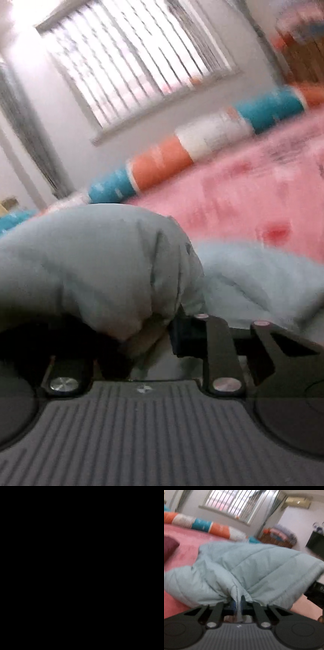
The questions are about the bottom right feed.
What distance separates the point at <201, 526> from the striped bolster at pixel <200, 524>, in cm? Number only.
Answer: 3.2
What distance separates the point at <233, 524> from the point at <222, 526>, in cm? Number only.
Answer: 134.7
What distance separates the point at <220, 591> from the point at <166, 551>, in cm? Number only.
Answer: 30.2
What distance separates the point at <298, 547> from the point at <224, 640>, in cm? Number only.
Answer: 197.4
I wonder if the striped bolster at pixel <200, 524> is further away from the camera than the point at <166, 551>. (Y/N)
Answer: Y
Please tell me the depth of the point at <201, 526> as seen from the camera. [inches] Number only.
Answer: 33.4
